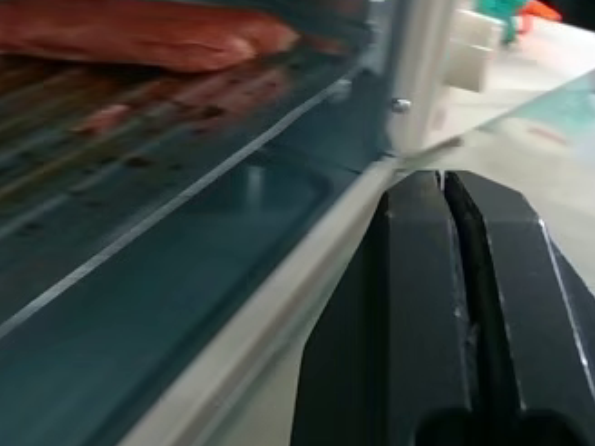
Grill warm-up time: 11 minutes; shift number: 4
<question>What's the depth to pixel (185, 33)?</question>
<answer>295 millimeters</answer>
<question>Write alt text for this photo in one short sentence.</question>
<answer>A black gripper beside a dirty grill holding a reddish sausage.</answer>
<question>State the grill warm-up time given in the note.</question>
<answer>11 minutes</answer>
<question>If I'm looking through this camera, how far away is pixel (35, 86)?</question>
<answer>301 millimeters</answer>
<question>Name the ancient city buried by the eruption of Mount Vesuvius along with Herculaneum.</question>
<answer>Pompeii</answer>
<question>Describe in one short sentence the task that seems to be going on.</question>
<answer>The gripper seems to be working beside a grill with a sausage on it.</answer>
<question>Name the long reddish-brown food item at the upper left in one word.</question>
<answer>Sausage</answer>
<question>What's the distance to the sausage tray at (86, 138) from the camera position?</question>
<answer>265 millimeters</answer>
